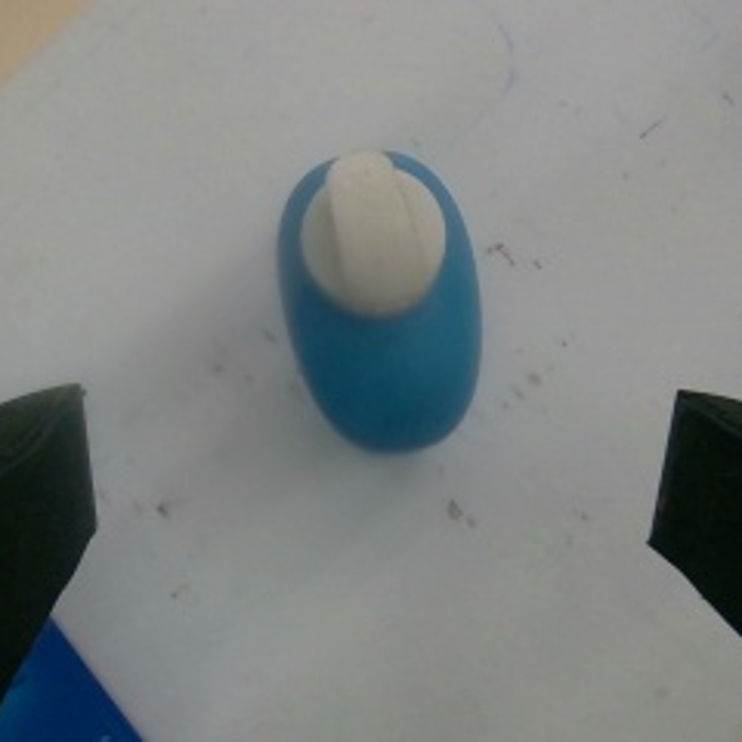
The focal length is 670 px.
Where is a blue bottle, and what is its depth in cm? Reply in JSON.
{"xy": [378, 267], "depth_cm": 14.7}
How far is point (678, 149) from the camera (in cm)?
33.3
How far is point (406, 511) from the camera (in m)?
0.328
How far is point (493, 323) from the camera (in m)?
0.334
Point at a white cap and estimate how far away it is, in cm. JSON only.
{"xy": [372, 221], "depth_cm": 14.5}
